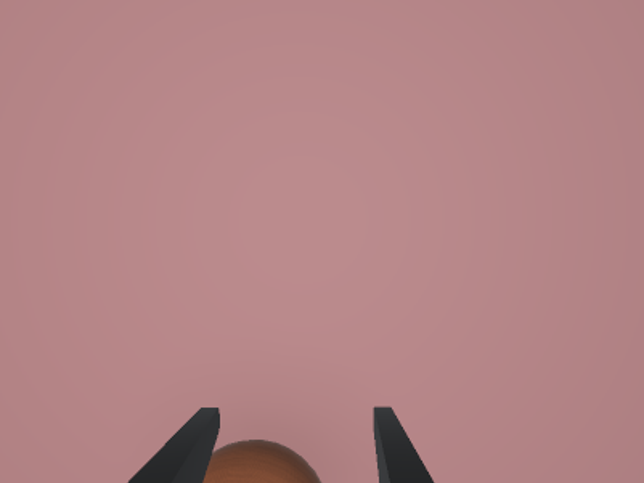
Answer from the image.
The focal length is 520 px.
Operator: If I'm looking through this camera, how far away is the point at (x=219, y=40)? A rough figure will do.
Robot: It's about 20 cm away.
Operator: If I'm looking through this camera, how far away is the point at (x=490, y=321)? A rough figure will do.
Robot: It's about 20 cm away.
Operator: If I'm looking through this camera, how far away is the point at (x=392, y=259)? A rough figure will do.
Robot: It's about 20 cm away.
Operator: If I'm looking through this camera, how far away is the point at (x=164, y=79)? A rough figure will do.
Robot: It's about 20 cm away.
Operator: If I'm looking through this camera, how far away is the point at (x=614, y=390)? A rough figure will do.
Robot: It's about 20 cm away.
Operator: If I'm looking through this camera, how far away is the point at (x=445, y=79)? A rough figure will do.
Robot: It's about 19 cm away.
